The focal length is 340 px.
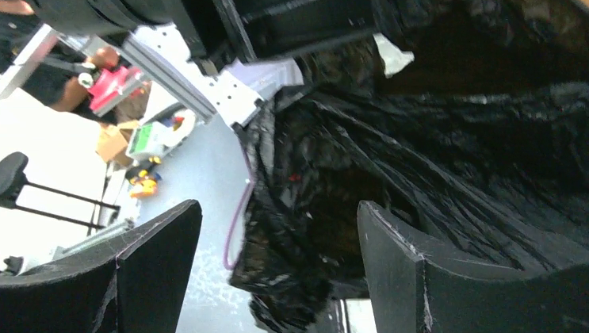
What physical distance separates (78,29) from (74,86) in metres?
1.37

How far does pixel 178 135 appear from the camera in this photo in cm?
88.0

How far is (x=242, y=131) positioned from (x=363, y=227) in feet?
1.21

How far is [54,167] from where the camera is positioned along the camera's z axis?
84.43 inches

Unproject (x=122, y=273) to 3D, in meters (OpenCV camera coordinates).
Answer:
(-0.041, 0.026, 0.082)

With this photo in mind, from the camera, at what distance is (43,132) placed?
224.6 cm

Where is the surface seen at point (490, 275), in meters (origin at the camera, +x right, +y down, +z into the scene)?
(0.038, 0.021, 0.066)

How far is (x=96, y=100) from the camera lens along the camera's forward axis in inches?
51.81

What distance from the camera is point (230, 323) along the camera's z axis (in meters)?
0.52

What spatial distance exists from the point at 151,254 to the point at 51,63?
1.51 m

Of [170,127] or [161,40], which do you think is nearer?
[161,40]

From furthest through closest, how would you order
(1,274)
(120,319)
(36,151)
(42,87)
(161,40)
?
(36,151) → (42,87) → (1,274) → (161,40) → (120,319)

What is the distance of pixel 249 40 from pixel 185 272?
10.7cm

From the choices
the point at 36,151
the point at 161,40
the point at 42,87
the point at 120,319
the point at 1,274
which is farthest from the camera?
the point at 36,151

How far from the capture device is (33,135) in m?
2.21

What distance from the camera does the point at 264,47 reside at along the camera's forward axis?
169mm

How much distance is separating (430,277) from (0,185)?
2.23 meters

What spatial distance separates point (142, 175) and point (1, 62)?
79.9 cm

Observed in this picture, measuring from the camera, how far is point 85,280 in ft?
0.22

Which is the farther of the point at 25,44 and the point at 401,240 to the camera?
the point at 25,44

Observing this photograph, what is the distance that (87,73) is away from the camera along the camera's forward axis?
1289 millimetres

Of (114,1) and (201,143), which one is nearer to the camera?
(114,1)

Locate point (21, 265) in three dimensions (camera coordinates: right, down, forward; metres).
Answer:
(-0.678, 0.245, 0.841)
